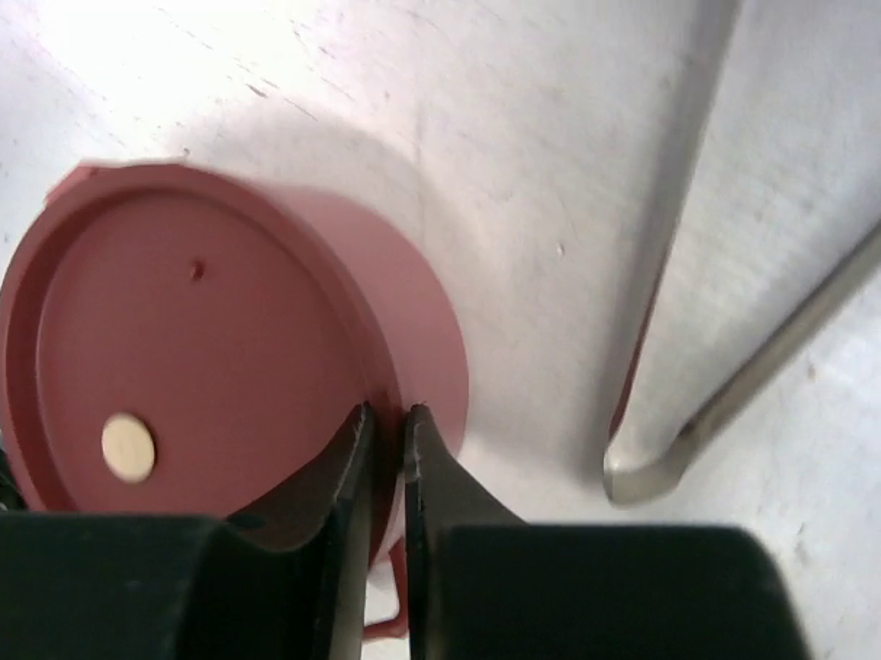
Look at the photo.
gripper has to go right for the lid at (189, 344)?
nope
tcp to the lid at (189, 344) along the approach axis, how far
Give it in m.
Looks like 0.028 m.
